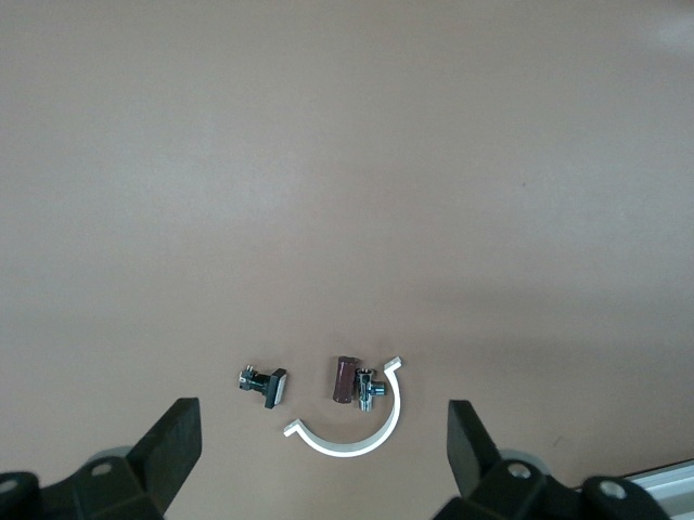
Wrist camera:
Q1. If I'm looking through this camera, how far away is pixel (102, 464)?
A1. About 10 cm

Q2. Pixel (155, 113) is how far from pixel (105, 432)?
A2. About 48 cm

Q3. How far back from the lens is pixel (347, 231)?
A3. About 60 cm

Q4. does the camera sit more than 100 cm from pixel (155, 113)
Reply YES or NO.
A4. NO

